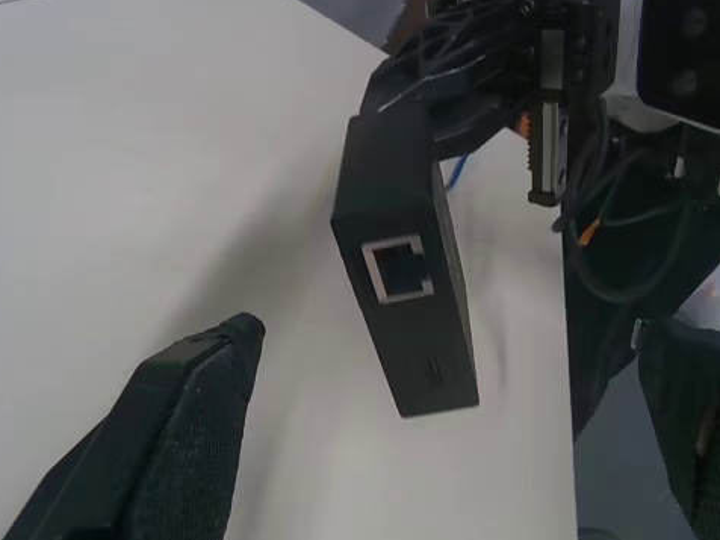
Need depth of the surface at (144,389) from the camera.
2.9 inches
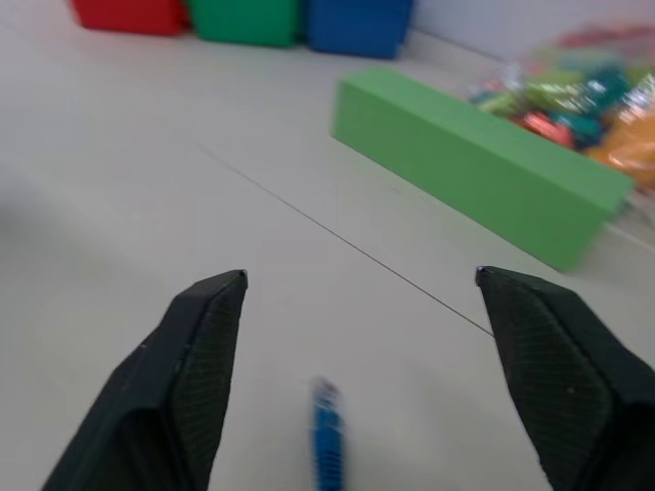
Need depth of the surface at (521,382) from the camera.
3.2 inches
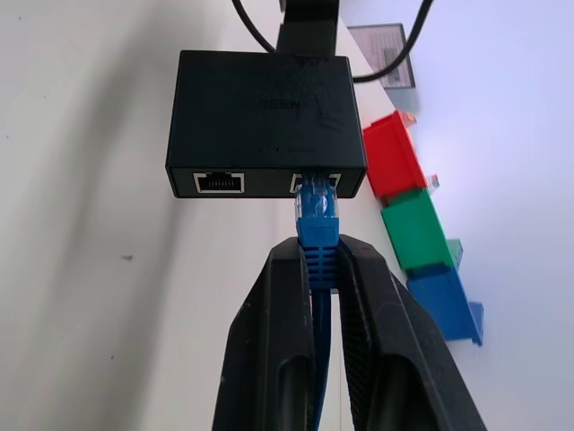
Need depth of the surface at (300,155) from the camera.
4.1 inches
